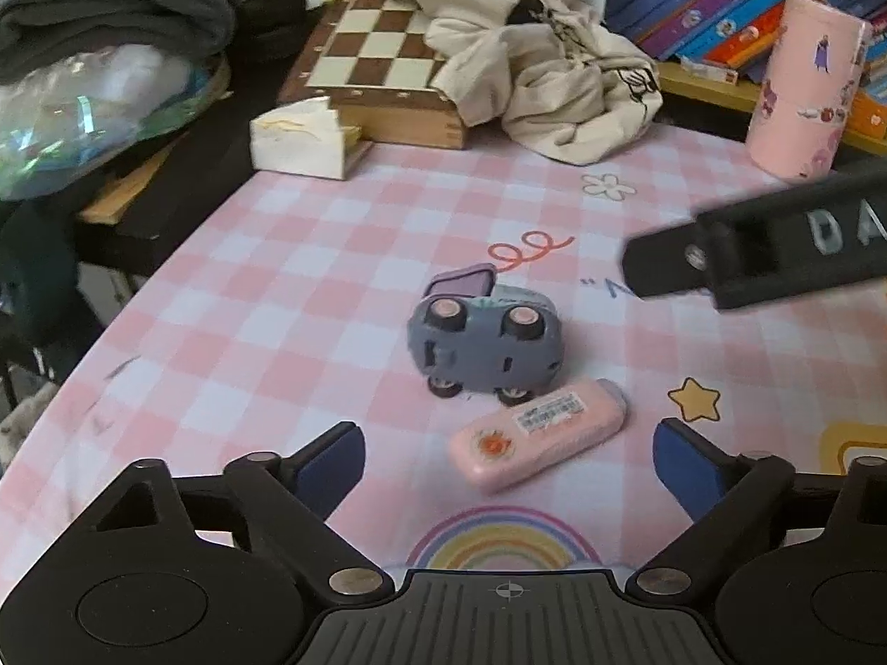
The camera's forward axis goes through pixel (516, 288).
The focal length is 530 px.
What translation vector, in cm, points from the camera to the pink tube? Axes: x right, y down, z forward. (1.0, 4.9, 18.8)
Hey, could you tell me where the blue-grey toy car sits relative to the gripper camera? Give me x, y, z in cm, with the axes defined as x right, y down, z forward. (-1.0, 1.5, 20.1)
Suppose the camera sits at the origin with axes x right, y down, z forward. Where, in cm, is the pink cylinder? (25.1, -17.8, 36.7)
